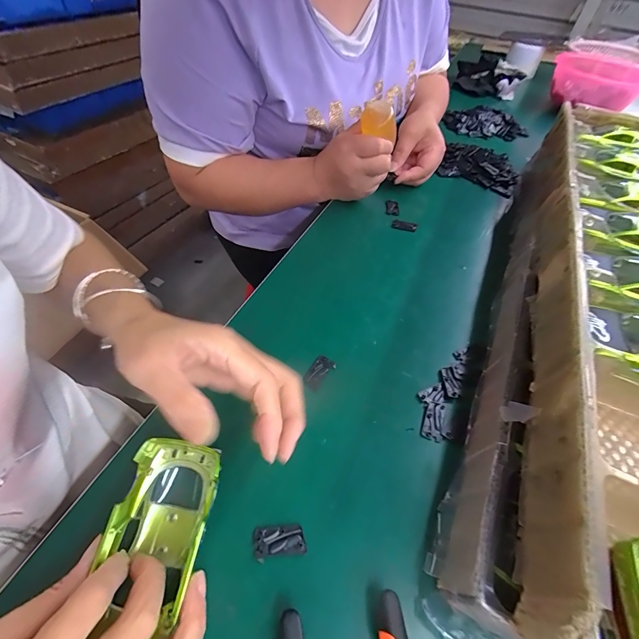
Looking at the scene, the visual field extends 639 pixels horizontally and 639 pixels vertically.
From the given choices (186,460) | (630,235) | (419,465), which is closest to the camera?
(186,460)

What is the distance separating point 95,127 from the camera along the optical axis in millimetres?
1024

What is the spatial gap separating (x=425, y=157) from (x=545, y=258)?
25.5 cm

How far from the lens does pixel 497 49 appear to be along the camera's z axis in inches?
39.11

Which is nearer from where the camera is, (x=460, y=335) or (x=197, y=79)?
(x=460, y=335)

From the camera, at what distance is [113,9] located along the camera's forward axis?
3.155 feet

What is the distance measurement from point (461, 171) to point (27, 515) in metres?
0.667

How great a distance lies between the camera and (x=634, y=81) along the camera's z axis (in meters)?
0.635

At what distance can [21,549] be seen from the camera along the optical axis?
25.7 centimetres

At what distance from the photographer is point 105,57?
3.039 ft

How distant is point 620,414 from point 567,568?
0.137m

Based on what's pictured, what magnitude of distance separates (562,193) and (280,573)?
1.354ft

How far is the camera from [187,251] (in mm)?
1448

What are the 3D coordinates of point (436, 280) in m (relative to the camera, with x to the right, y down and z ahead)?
(0.136, -0.045, 0.388)

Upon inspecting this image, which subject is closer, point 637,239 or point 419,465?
point 419,465

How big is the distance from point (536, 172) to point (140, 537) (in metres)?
0.713

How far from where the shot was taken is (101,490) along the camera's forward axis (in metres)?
0.239

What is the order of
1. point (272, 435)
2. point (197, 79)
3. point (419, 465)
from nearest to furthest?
point (272, 435)
point (419, 465)
point (197, 79)

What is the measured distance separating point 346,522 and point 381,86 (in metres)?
0.565

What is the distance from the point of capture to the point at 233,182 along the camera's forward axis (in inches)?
18.78

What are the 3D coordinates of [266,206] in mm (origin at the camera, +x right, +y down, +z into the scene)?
(-81, -171, 505)

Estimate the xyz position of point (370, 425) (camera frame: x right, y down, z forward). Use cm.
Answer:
(4.2, 8.8, 27.8)
